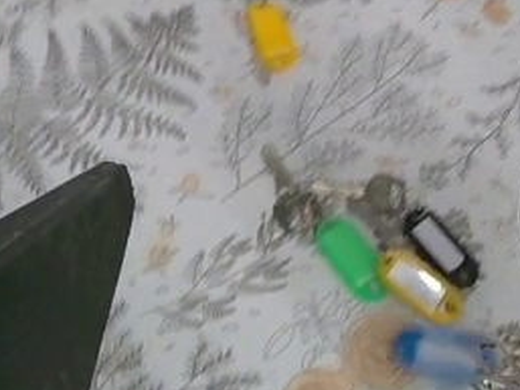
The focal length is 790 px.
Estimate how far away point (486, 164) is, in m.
0.450
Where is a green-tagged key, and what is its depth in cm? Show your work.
Location: (340, 239)
Endpoints: (326, 219), (381, 296)
Span in the image = sqrt((381 - 326)^2 + (296 - 219)^2) = 95 px
Actual span ≈ 4.8 cm
Distance from the camera = focal length * actual span / span in the image = 790 * 4.8 / 95 = 39.9 cm
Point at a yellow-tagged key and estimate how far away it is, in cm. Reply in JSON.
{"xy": [268, 21], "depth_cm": 46.4}
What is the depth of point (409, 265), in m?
0.398
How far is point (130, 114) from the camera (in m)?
0.418
